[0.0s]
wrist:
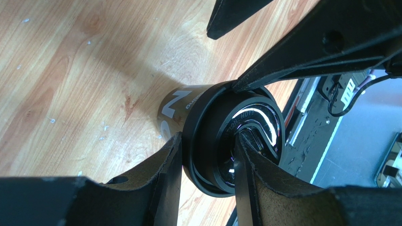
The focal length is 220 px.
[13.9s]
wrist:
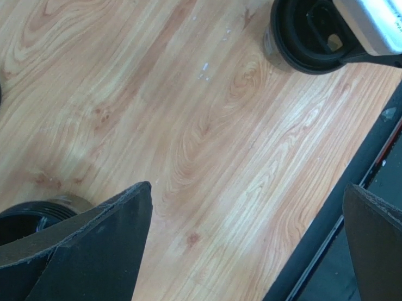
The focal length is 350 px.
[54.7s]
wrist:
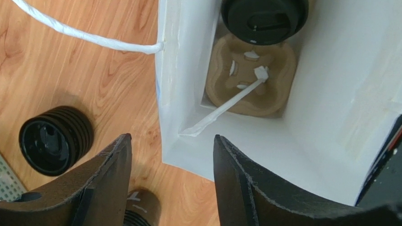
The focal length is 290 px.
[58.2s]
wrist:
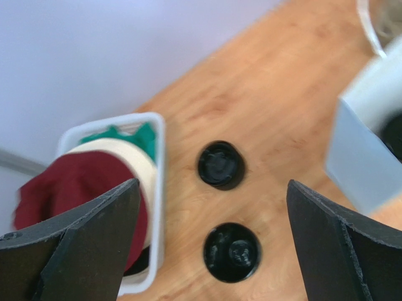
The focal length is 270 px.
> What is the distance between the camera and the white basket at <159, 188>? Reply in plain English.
The camera is 52.1 centimeters from the white basket at <159, 188>.
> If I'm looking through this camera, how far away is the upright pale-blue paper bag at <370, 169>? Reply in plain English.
Estimated at 31.9 centimeters.
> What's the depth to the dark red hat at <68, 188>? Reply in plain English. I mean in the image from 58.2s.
Estimated at 43.3 centimeters.
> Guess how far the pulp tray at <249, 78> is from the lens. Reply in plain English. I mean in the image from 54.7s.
It's roughly 42.2 centimeters from the lens.
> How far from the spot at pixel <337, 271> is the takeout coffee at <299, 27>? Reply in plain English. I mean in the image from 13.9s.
30.7 centimeters
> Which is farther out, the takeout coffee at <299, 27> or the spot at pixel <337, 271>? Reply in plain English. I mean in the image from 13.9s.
The spot at pixel <337, 271> is more distant.
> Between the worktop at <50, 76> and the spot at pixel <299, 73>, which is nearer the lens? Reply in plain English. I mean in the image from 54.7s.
The spot at pixel <299, 73>, it seems.
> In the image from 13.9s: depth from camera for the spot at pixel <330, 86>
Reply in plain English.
41.3 centimeters, roughly.
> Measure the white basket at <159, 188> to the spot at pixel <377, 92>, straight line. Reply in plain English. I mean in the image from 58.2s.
About 38.6 centimeters.
